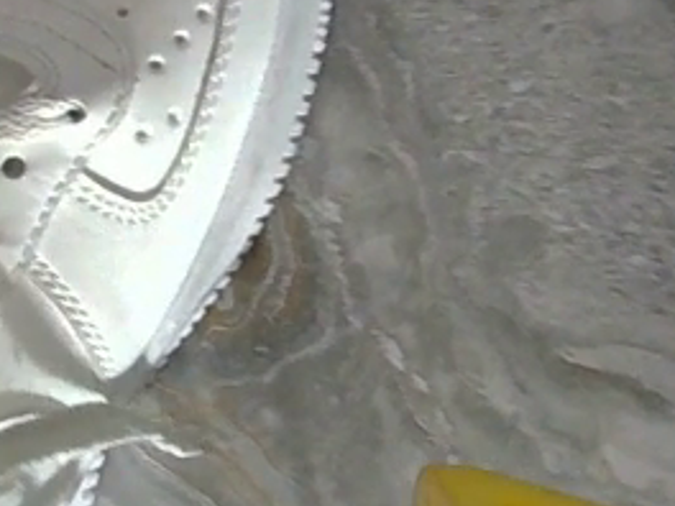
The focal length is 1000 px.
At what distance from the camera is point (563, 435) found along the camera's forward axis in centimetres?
21.5

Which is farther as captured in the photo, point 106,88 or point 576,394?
point 576,394

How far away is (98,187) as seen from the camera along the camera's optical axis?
0.173 meters

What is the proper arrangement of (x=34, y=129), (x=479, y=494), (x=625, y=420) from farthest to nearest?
(x=625, y=420) → (x=34, y=129) → (x=479, y=494)

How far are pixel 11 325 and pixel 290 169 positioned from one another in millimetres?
81

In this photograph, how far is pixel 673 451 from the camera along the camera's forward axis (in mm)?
210

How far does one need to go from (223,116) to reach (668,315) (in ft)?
0.315

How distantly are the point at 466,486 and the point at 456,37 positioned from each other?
5.79 inches

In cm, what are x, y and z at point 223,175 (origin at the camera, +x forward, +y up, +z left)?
(19.5, 1.5, 2.2)

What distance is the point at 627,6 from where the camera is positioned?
0.211 metres

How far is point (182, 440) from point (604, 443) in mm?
91

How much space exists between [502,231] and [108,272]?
85mm

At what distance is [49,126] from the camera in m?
0.165

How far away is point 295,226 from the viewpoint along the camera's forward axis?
22.9cm

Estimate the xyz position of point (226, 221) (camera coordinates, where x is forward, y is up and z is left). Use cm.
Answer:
(20.5, 0.7, 2.3)

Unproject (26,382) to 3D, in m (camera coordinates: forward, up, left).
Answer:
(0.173, -0.023, 0.055)

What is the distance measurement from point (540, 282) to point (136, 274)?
0.084 metres

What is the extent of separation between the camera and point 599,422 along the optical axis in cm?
21.3

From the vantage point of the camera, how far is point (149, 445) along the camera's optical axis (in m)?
0.237

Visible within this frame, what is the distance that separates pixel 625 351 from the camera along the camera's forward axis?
0.695 feet

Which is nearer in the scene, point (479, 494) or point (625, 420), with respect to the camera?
point (479, 494)

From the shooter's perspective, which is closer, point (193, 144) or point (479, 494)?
point (479, 494)

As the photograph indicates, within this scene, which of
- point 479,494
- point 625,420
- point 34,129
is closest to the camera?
point 479,494
